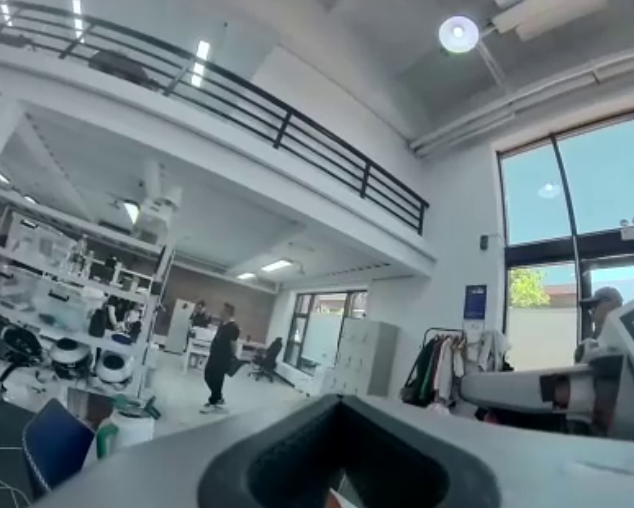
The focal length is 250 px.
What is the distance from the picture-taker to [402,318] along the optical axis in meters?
3.618

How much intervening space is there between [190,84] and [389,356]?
168.72 inches

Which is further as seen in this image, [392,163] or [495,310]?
[392,163]

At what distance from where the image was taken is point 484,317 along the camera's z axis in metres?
2.561

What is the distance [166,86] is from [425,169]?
410.0 centimetres

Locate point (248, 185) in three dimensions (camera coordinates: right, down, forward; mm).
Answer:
(-623, -619, 2197)

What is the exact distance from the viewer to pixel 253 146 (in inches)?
86.11

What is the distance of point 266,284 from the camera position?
18.919 ft

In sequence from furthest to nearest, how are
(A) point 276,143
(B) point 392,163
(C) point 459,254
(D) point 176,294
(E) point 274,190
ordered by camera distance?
(D) point 176,294
(B) point 392,163
(C) point 459,254
(A) point 276,143
(E) point 274,190

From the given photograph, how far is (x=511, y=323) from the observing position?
2492 mm

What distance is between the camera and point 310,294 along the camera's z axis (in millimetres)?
5683

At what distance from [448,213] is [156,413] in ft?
13.229

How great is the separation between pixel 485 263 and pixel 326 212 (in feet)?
7.004

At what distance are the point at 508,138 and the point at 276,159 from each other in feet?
11.372

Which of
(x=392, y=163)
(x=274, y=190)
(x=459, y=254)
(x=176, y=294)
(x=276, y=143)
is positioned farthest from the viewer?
(x=176, y=294)

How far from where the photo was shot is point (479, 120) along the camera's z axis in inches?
125.40

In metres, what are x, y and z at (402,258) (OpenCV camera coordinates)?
(1.117, 0.046, 3.136)

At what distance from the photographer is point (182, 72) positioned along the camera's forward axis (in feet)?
7.119

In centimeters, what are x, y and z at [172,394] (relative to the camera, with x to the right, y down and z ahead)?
(-218.9, 204.5, 311.1)

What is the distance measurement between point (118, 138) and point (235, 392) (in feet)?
13.448

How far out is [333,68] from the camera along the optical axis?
3.291 metres

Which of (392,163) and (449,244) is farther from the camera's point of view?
(392,163)
